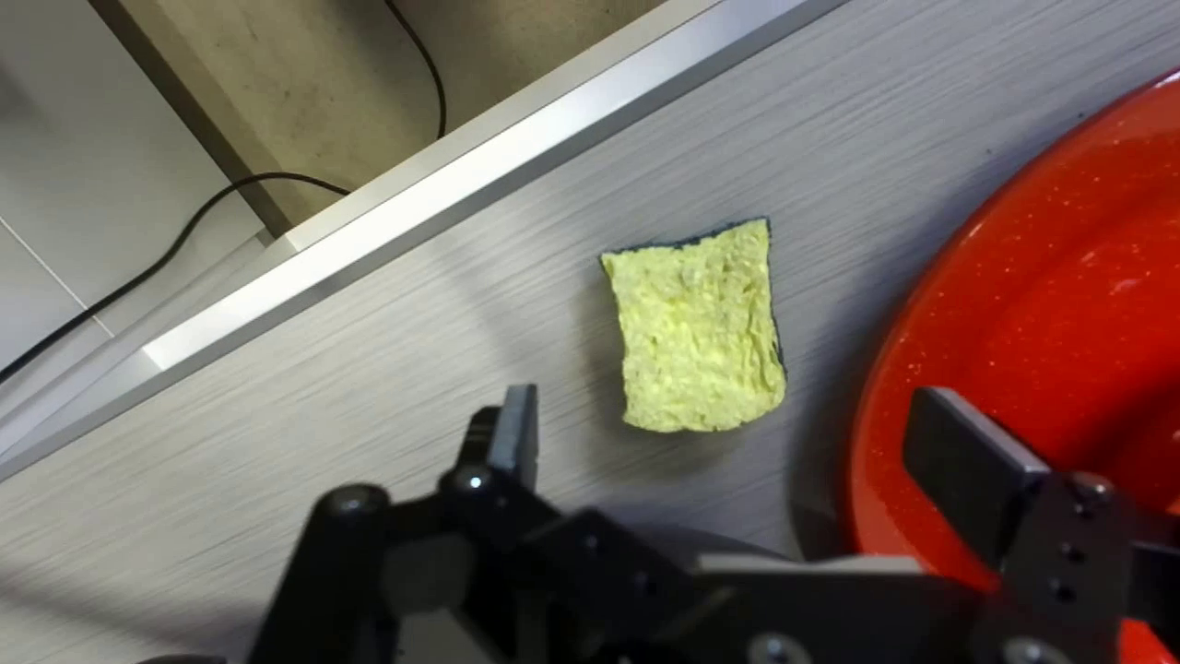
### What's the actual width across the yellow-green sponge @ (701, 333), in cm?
4.8

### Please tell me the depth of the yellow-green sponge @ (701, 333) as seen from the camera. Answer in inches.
8.5

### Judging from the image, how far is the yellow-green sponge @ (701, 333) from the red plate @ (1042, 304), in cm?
10.9

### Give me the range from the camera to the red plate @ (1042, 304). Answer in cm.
21.5

